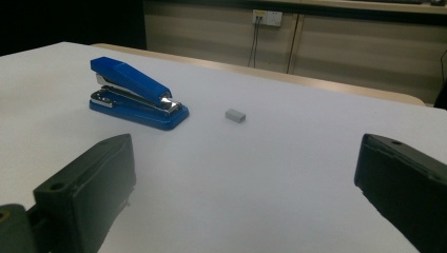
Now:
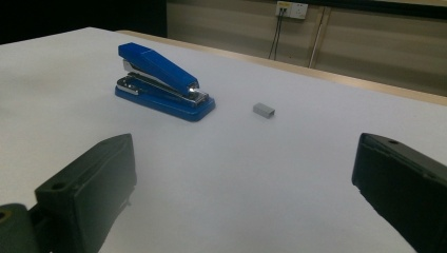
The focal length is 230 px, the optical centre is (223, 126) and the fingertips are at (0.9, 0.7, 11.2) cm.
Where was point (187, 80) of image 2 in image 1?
[159, 91]
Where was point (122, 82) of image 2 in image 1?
[96, 96]
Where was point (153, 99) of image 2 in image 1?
[127, 111]
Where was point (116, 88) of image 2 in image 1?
[90, 101]
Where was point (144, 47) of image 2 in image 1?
[117, 61]
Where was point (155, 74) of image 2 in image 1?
[128, 86]
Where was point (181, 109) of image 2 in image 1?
[155, 118]
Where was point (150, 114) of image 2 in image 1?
[124, 125]
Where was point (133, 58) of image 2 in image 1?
[106, 72]
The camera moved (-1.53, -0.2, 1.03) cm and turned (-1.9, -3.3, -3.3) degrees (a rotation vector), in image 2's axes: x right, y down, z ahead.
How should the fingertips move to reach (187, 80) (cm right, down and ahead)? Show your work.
Same point in image 1: (159, 91)
Lens distortion: small
Without the rotation = (159, 91) rotated by (1.9, 3.3, 3.3) degrees = (175, 80)
Disparity in x = 175 - 187 = -12 px
Pixels from centre = 175 - 223 = -48 px
Depth = (focal length * move right - pixels from centre * move ahead) / disparity = (230 * (-1.53) - (-48) * 1.03) / (-12) = (-351.9 - (-49.44)) / (-12) = -302.46 / (-12) = 25.2 cm
Right of the camera = (x - centre x) * depth / focal length = (187 - 223) * 25.2 / 230 = -3.9 cm
Down from the camera = (y - centre y) * depth / focal length = (80 - 126) * 25.2 / 230 = -5.0 cm
Offset = (right, down, depth) - fingertips = (-3.9, -5.0, 25.2) - (0.9, 0.7, 11.2) = (-4.8, -5.7, 14.0) cm
Would the fingertips close on that exact spot? no
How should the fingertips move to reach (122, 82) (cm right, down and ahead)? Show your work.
Same point in image 1: (96, 96)
Lens distortion: small
Without the rotation = (96, 96) rotated by (1.9, 3.3, 3.3) degrees = (114, 82)
Disparity in x = 114 - 122 = -8 px, too small to triangulate
Depth ~ 29.6 cm
Right of the camera = (x - centre x) * depth / focal length = (122 - 223) * 29.6 / 230 = -13.0 cm
Down from the camera = (y - centre y) * depth / focal length = (82 - 126) * 29.6 / 230 = -5.7 cm
Offset = (right, down, depth) - fingertips = (-13.0, -5.7, 29.6) - (0.9, 0.7, 11.2) = (-13.9, -6.4, 18.4) cm
Would the fingertips close on that exact spot? no
